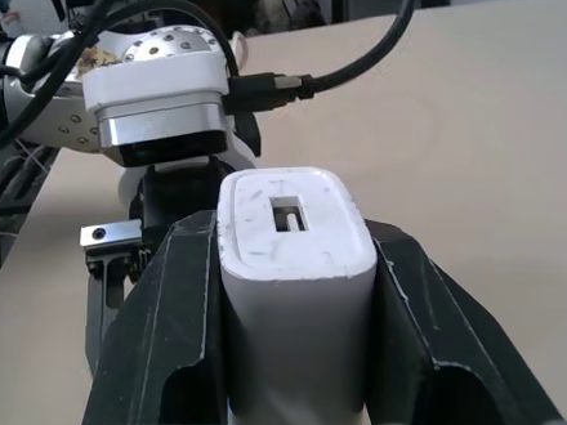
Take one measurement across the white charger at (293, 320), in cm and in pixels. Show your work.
Actual size ≈ 1.9 cm
Edges: (228, 320), (367, 320)
Apparent size = 367 − 228 = 139 px
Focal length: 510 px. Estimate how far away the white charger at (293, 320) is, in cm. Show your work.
Distance = focal length × actual size ÷ apparent size = 510 × 1.9 ÷ 139 = 7.0 cm
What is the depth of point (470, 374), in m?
0.059
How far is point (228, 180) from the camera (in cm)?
9.1
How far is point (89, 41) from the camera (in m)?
0.187
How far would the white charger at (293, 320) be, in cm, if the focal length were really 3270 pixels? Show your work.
Distance = focal length × actual size ÷ apparent size = 3270 × 1.9 ÷ 139 = 44.7 cm
